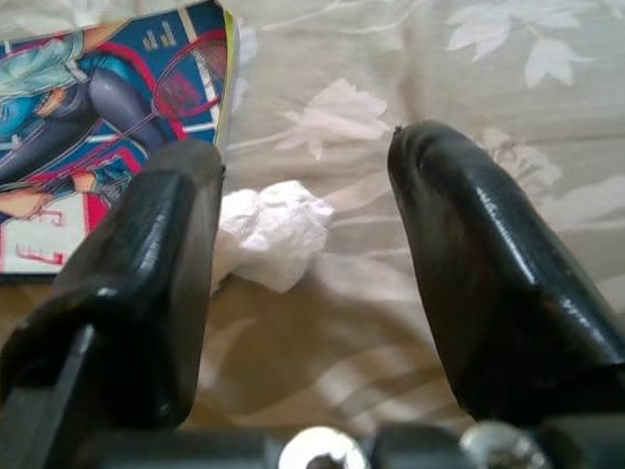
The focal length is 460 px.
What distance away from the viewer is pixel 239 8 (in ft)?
0.89

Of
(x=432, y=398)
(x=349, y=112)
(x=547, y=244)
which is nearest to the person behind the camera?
(x=547, y=244)

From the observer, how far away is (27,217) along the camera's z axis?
8.41 inches

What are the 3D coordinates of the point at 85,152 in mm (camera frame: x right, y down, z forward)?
(-115, -42, 225)

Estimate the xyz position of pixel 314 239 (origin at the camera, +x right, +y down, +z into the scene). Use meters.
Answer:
(0.000, 0.002, 0.183)

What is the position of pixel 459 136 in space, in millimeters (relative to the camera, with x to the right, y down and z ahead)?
(27, -18, 84)

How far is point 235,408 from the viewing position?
197 millimetres

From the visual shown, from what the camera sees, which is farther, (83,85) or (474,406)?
(83,85)

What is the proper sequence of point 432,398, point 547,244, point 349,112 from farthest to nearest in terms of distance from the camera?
point 349,112 > point 432,398 > point 547,244

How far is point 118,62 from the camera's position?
0.798 ft

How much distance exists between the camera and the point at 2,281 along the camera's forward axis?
8.22 inches

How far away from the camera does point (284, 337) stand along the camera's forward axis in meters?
0.19

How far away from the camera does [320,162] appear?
21.7cm

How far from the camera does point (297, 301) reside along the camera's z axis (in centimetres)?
19.3

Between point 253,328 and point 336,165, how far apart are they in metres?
0.08

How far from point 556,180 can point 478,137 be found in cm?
3.8

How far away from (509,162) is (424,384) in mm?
103

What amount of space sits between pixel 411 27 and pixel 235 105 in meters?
0.11

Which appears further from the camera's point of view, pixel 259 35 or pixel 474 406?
pixel 259 35

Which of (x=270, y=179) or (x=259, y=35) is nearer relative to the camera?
(x=270, y=179)

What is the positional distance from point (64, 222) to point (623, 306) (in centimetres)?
23.9

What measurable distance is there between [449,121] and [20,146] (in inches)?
8.62

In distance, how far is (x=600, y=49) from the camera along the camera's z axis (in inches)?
8.71
